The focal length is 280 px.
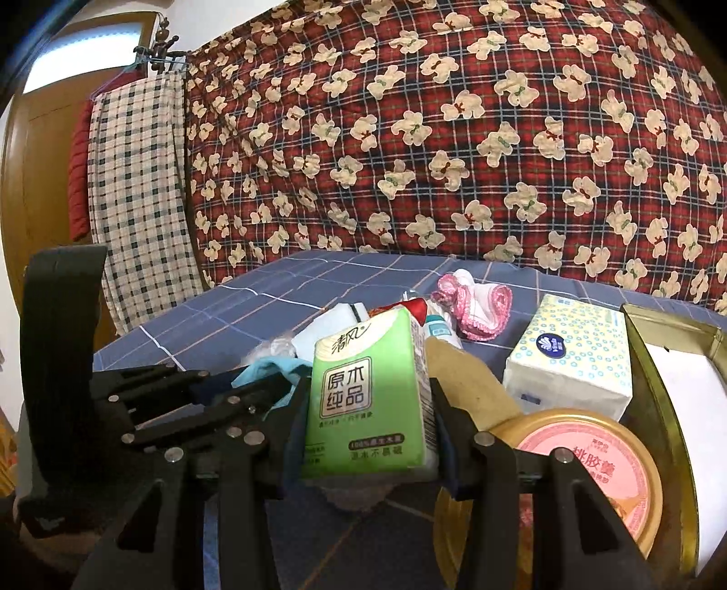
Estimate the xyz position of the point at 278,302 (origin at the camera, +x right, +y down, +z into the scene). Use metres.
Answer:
(-0.127, -0.015, 0.390)

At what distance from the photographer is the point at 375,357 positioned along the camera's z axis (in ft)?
0.333

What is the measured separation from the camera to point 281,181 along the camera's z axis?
620 mm

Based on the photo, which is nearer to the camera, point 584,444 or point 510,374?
point 584,444

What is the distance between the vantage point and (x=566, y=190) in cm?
34.6

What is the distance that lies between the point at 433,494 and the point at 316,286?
1.177ft

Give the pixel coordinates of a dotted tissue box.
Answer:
[573, 359]

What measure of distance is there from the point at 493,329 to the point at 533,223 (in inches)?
11.03

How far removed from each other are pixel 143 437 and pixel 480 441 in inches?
5.01

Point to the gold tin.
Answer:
(654, 409)

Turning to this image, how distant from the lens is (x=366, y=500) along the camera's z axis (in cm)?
11.5

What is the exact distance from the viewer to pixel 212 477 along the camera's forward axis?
6.0 cm

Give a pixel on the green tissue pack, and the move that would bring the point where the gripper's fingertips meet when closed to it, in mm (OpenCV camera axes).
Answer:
(368, 400), offset (0, -7, -39)

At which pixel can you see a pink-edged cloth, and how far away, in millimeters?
(477,304), 258 millimeters

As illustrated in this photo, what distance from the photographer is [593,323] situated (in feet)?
0.553

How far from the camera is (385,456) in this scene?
0.074 m

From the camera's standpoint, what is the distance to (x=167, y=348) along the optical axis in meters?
0.284

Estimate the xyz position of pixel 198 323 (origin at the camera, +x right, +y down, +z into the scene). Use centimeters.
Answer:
(-23.7, 1.5, 34.3)

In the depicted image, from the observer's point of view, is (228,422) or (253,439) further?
(228,422)

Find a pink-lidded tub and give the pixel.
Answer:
(595, 468)

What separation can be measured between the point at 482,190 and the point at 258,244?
0.625 meters
